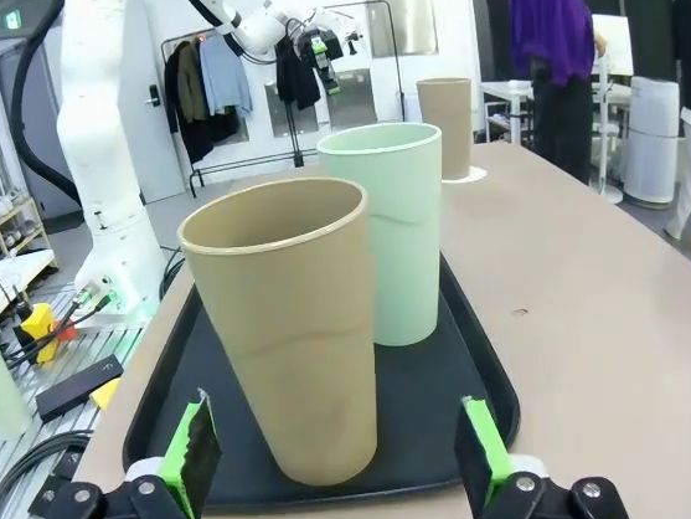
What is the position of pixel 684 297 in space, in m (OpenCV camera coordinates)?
(0.323, 0.029, 0.343)

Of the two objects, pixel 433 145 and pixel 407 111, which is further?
pixel 407 111

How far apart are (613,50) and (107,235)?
3.03 meters

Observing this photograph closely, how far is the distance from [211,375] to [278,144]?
3925 millimetres

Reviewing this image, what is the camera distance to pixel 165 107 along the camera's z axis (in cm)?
359.6

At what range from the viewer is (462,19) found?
3.66m

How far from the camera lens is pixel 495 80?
13.055ft

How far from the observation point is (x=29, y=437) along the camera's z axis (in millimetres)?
480

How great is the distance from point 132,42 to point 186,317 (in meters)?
4.06

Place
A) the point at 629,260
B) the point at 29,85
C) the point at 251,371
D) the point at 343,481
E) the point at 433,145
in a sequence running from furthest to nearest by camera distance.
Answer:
the point at 29,85 > the point at 629,260 > the point at 433,145 > the point at 343,481 > the point at 251,371

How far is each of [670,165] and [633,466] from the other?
298.8 cm

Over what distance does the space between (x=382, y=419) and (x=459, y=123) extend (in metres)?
0.51

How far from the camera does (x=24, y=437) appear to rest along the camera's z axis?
1.572ft

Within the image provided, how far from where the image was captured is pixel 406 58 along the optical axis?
12.300ft

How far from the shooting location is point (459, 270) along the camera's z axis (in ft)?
1.46

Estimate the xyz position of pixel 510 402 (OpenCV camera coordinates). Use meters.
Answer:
(0.104, 0.088, 0.259)

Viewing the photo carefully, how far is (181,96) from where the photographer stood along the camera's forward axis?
349.4cm

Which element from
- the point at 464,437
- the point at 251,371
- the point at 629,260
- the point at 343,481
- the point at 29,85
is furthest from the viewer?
the point at 29,85

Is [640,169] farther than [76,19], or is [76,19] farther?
[640,169]

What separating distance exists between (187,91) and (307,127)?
113.0cm

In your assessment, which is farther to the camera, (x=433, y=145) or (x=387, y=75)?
(x=387, y=75)

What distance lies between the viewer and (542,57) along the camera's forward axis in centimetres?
188.2

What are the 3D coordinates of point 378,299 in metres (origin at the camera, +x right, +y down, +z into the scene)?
(0.024, 0.029, 0.324)
